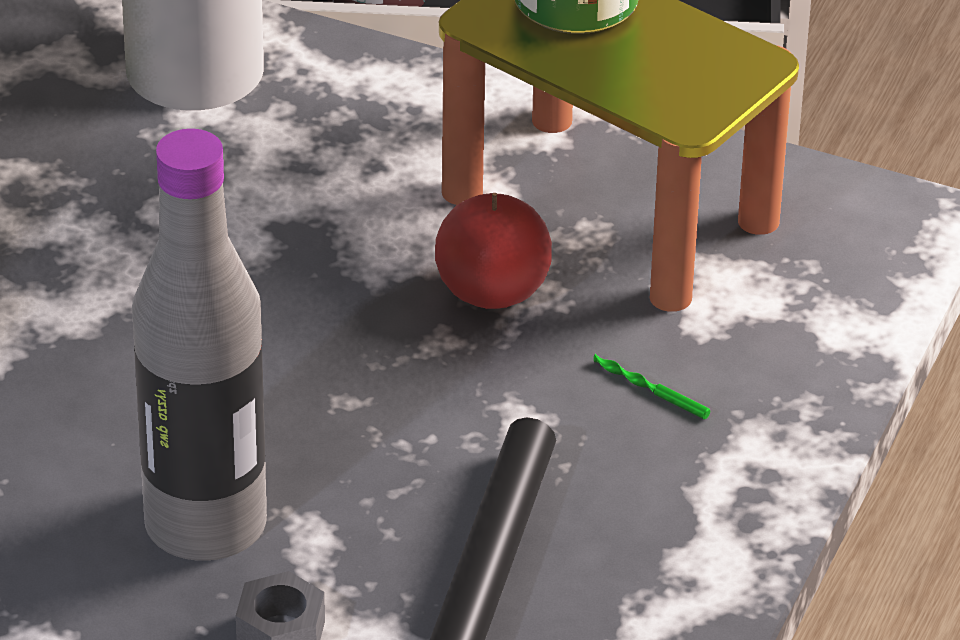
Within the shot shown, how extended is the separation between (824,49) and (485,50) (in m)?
1.739

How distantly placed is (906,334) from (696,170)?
0.147 meters

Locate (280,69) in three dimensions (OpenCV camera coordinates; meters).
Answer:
(-0.112, -0.140, 2.180)

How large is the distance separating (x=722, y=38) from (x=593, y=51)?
0.069 m

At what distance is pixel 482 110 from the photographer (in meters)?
2.058

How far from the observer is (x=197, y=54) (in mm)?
2126

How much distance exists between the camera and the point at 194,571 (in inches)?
73.99

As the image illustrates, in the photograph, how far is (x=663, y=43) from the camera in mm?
2020

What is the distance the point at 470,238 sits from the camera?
6.540 feet

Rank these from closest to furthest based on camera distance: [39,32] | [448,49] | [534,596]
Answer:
[534,596]
[448,49]
[39,32]

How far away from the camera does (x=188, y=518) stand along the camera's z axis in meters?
1.867

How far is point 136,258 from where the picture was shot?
2055 millimetres

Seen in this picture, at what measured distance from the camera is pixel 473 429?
195.9 cm

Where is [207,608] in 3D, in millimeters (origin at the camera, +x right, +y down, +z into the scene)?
(-130, 138, 1861)

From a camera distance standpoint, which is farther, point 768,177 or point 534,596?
point 768,177

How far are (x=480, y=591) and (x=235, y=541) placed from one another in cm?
12.9

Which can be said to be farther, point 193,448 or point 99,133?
point 99,133
